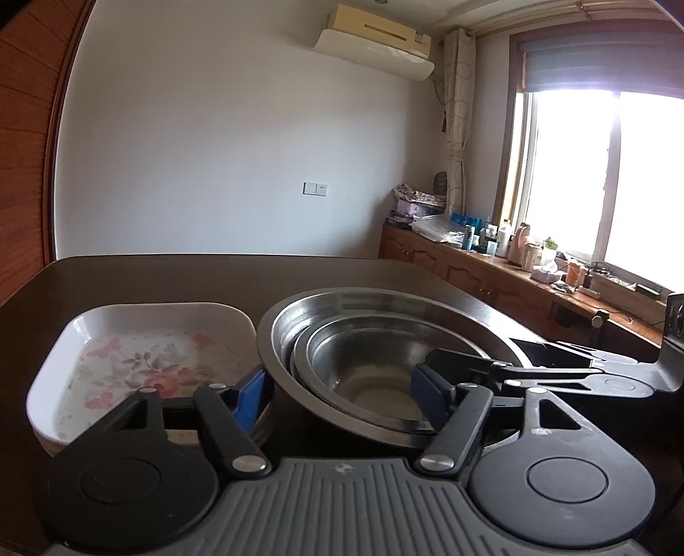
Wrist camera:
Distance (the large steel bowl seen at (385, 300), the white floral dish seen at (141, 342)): 0.19m
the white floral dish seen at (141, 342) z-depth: 0.20m
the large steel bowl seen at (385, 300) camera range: 0.22m
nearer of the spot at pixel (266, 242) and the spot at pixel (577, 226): the spot at pixel (577, 226)
